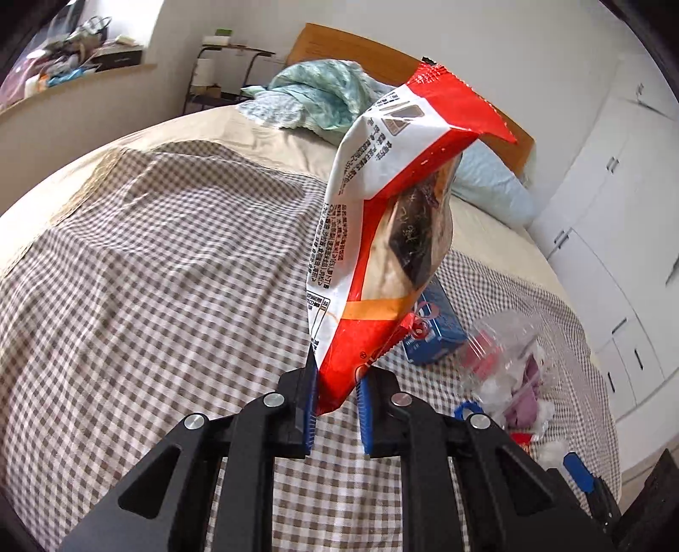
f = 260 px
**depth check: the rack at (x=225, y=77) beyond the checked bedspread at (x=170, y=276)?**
Yes.

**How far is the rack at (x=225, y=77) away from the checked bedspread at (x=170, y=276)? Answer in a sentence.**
I'd say 1.536 m.

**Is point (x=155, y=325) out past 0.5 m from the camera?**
No.

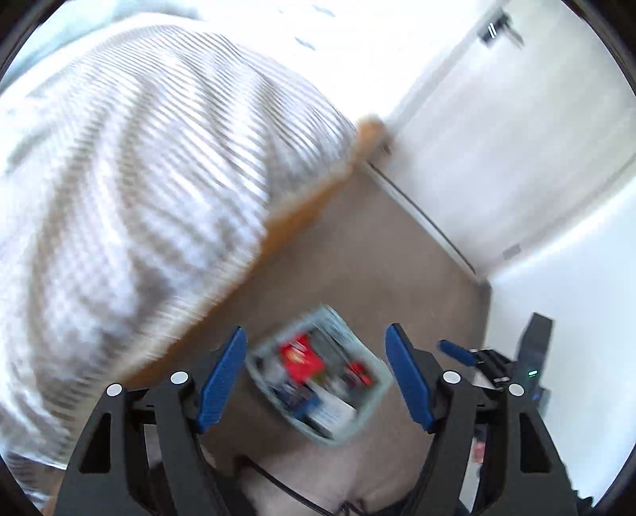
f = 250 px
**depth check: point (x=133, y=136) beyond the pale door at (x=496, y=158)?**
No.

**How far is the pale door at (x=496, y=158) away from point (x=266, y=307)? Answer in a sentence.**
I'd say 1.015 m.

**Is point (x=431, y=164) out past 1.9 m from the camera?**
No.

